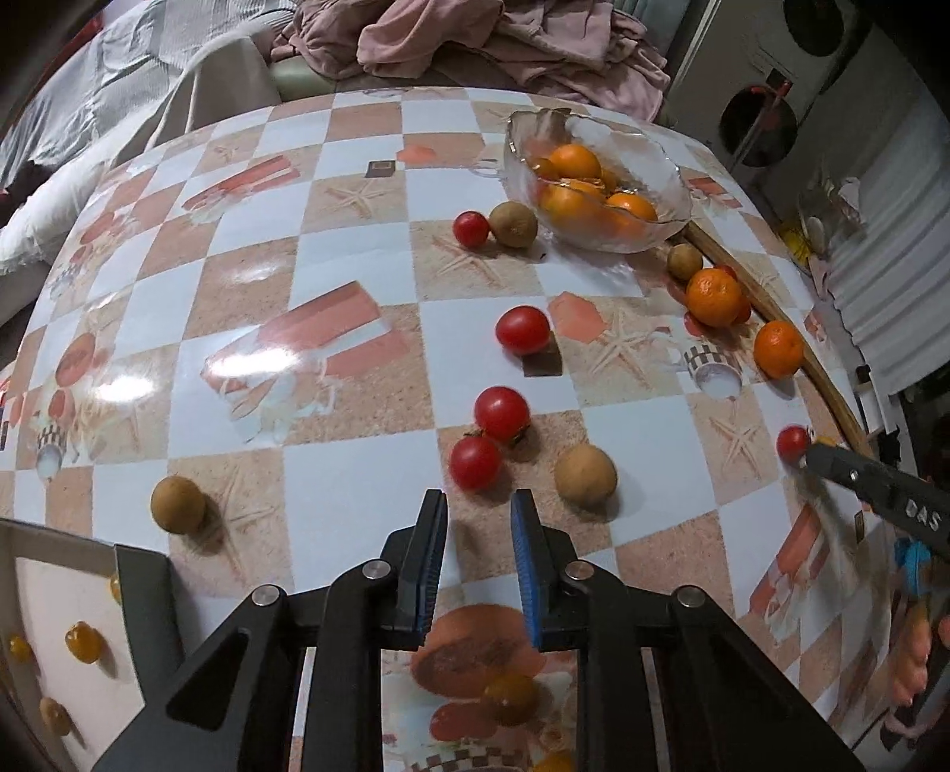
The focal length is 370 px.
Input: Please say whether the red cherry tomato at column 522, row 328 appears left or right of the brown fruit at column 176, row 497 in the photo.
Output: right
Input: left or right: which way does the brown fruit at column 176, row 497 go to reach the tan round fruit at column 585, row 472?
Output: right
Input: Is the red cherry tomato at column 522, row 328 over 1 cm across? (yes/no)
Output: yes
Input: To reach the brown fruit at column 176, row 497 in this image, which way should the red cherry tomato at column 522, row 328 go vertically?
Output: down
